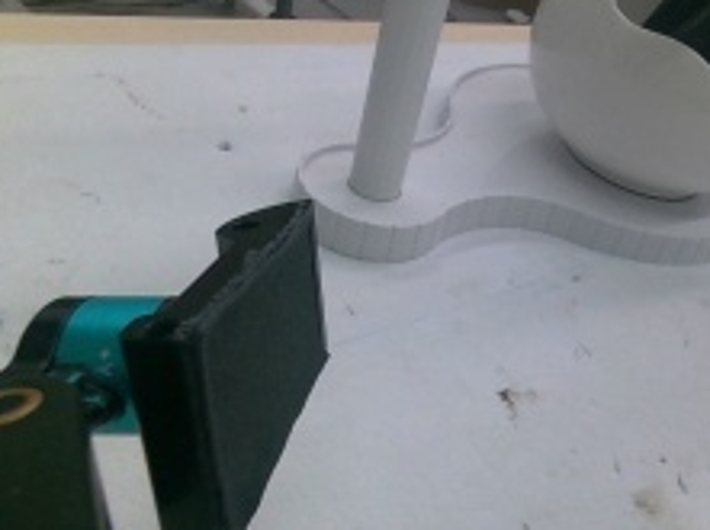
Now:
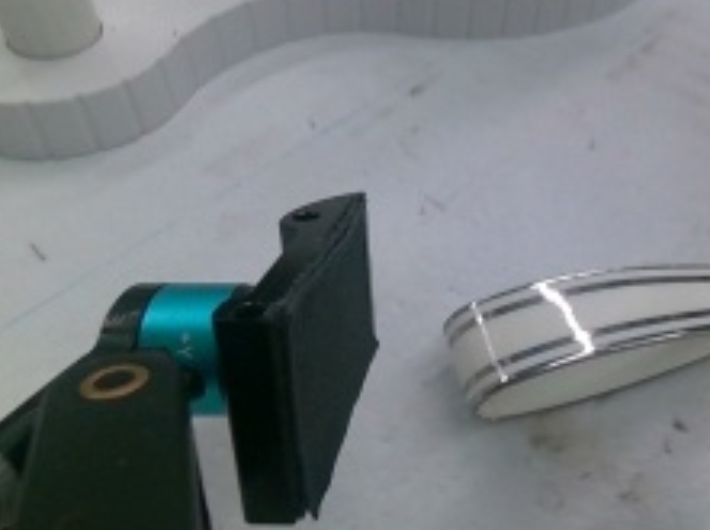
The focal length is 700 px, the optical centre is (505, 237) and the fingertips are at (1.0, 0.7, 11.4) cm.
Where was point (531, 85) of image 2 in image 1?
[650, 294]
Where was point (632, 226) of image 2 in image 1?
[709, 398]
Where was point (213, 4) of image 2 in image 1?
[464, 193]
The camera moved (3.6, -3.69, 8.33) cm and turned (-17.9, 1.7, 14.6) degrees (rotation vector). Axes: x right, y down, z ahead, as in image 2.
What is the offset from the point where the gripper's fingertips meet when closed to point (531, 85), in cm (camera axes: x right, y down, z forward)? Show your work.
In image 1: (650, 294)
Lens distortion: small
Corrected for the turn = (650, 294) rotated by (17.9, -1.7, -14.6) degrees = (614, 38)
Parallax in x = 614 - 531 = 83 px
Pixels from centre = 614 - 505 = 109 px
Depth = (focal length * move right - pixels from centre * move ahead) / parallax = (700 * 3.6 - 109 * 8.33) / 83 = (2520 - 907.97) / 83 = 1612.03 / 83 = 19.4 cm
Right of the camera = (x - centre x) * depth / focal length = (531 - 505) * 19.4 / 700 = 0.7 cm
Down from the camera = (y - centre y) * depth / focal length = (85 - 237) * 19.4 / 700 = -4.2 cm
Offset = (right, down, depth) - fingertips = (0.7, -4.2, 19.4) - (1.0, 0.7, 11.4) = (-0.3, -4.9, 8.0) cm
Is that point where the fingertips would close? no
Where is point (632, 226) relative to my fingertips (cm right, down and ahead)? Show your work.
In image 1: (709, 398)
Lens distortion: small
Corrected for the turn = (709, 398) rotated by (17.9, -1.7, -14.6) degrees = (690, 126)
Parallax in y = 126 - 226 = -100 px
Pixels from centre = 126 - 237 = -111 px
Depth = (focal length * move down - pixels from centre * move ahead) / parallax = (700 * (-3.69) - (-111) * 8.33) / (-100) = (-2583 - (-924.63)) / (-100) = -1658.37 / (-100) = 16.6 cm
Right of the camera = (x - centre x) * depth / focal length = (632 - 505) * 16.6 / 700 = 3.0 cm
Down from the camera = (y - centre y) * depth / focal length = (226 - 237) * 16.6 / 700 = -0.3 cm
Offset = (right, down, depth) - fingertips = (3.0, -0.3, 16.6) - (1.0, 0.7, 11.4) = (2.0, -1.0, 5.2) cm
Is that point where the fingertips would close? no
